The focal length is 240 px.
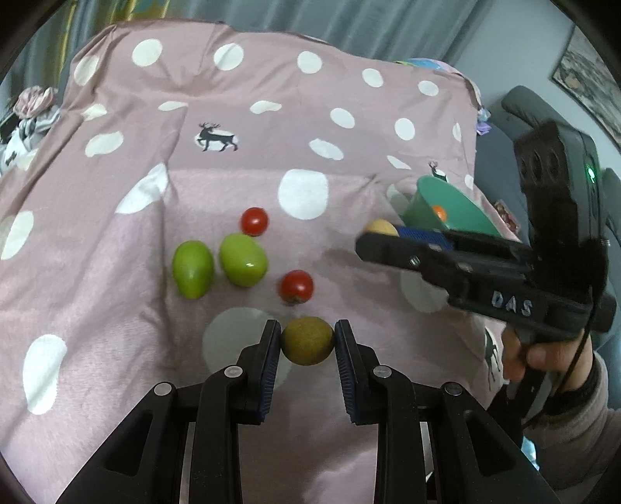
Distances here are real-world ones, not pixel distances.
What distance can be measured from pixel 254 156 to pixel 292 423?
323 millimetres

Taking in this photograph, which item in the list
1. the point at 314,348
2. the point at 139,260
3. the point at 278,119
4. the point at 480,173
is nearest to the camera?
the point at 314,348

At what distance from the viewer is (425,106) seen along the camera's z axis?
0.547 m

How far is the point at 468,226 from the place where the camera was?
1.183ft

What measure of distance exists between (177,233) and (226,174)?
8.4 cm

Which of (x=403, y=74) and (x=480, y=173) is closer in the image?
(x=403, y=74)

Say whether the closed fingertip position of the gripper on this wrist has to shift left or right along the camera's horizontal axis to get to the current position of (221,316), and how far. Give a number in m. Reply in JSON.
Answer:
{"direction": "left", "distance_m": 0.067}

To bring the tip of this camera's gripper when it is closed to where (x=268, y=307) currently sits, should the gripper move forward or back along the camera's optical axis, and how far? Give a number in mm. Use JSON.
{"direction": "forward", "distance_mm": 63}

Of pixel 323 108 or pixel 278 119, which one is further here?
pixel 323 108

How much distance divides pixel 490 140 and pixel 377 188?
2.681 ft

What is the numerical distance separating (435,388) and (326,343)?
57 mm

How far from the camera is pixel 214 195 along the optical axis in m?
0.231

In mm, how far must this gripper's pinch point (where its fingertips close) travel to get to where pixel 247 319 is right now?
70

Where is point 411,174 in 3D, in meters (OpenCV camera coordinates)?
(0.232, -0.205, 0.479)

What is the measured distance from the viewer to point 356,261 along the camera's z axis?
25.5 centimetres

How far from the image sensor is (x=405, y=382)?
0.070 meters

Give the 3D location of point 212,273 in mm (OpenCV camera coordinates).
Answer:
(-74, 7, 174)

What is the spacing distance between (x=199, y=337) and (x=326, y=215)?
20.2cm

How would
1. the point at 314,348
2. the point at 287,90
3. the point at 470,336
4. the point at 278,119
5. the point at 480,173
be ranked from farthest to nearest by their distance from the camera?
1. the point at 480,173
2. the point at 287,90
3. the point at 278,119
4. the point at 470,336
5. the point at 314,348

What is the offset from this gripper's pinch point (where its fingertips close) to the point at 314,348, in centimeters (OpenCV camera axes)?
(0.3, 0.5, -2.1)

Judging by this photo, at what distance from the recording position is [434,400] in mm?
64

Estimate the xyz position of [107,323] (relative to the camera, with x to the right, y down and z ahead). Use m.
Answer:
(-0.132, 0.039, 0.112)

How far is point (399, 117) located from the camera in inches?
22.11

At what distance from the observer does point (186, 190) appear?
215mm

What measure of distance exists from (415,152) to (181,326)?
0.700 metres

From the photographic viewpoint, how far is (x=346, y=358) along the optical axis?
0.090 metres
